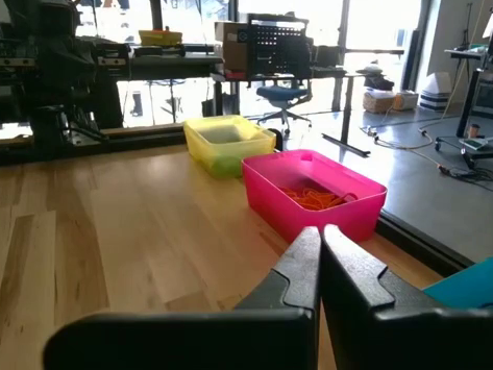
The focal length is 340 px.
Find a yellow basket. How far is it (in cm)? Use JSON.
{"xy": [153, 37], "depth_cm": 137.5}
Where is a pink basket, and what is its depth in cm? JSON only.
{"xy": [297, 170], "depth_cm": 55.3}
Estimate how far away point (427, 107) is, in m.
5.027
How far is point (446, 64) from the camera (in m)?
4.797
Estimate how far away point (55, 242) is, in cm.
39.7
